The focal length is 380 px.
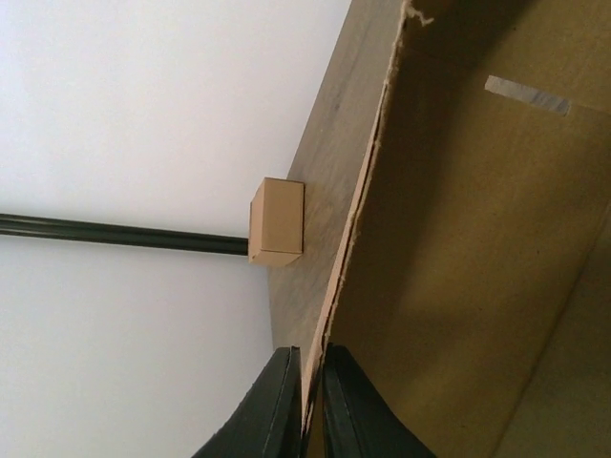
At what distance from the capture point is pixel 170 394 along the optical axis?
607 millimetres

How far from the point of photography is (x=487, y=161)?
13.4 centimetres

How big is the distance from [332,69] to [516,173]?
42.9 cm

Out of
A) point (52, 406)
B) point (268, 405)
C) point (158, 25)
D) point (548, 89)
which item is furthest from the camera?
point (52, 406)

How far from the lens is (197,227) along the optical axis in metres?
0.795

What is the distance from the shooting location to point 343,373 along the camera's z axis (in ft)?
0.244

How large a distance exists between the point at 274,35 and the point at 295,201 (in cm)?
23.3

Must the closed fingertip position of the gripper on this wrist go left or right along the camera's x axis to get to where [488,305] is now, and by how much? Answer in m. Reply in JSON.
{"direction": "right", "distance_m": 0.065}

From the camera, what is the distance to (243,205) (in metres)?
0.762

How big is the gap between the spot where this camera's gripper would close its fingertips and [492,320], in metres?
0.080

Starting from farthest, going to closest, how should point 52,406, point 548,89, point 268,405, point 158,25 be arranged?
point 52,406 → point 158,25 → point 548,89 → point 268,405

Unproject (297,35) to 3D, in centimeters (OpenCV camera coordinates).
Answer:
(-1.7, -27.5, 52.0)

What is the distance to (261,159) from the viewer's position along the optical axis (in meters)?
0.677

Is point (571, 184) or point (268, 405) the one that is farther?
point (571, 184)

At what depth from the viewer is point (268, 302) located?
2.556ft

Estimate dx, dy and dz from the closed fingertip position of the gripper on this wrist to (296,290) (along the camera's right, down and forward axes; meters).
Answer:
(-0.020, 0.052, 0.460)

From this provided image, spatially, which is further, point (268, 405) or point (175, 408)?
point (175, 408)

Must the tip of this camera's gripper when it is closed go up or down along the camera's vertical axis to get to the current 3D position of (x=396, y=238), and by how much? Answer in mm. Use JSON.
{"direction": "up", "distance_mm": 33}

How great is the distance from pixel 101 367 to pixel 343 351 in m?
0.649

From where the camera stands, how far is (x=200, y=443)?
57.5 centimetres

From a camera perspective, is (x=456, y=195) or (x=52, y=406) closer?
(x=456, y=195)

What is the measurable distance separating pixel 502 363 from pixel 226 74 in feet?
1.744

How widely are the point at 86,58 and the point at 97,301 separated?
40.7 centimetres

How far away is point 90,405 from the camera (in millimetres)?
562

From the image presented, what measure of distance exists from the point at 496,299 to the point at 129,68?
56.2 centimetres

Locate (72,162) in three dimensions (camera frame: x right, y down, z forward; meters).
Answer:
(-0.402, -0.118, 0.627)

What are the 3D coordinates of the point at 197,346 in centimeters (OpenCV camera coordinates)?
(-20.3, 20.7, 67.4)
